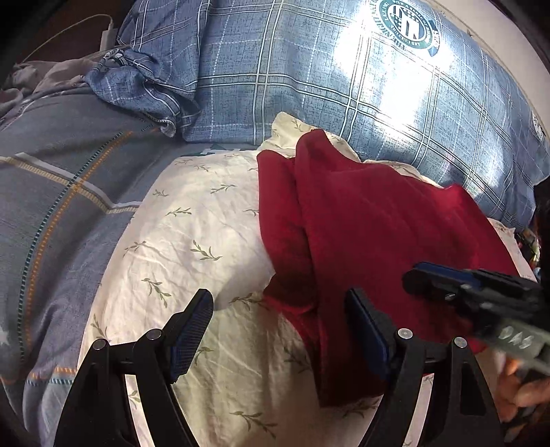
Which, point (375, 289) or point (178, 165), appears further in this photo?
point (178, 165)

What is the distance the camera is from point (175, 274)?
134 millimetres

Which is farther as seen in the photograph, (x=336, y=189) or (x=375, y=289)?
(x=336, y=189)

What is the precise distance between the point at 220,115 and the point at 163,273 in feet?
0.899

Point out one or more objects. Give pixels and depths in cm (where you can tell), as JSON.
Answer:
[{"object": "round green-white seal", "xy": [406, 24]}, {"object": "red garment", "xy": [378, 234], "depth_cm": 14.9}, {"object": "grey label", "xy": [516, 340]}]

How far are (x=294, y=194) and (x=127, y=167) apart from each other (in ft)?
0.674

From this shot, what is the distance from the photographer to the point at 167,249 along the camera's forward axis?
5.79 inches

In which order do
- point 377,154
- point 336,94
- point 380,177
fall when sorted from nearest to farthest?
1. point 380,177
2. point 336,94
3. point 377,154

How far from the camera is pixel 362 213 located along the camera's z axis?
158 millimetres

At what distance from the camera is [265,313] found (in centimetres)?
12.4

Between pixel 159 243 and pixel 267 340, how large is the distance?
4.28 inches

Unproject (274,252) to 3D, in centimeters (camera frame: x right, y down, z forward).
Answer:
(-0.1, 1.3, 14.4)

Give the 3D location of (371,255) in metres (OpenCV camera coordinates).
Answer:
(0.066, 0.015, 0.137)

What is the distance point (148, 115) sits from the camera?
0.757 ft

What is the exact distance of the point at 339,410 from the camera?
85 millimetres

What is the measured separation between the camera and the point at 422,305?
118mm

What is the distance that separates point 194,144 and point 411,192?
0.317 meters

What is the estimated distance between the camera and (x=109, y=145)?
0.175 metres
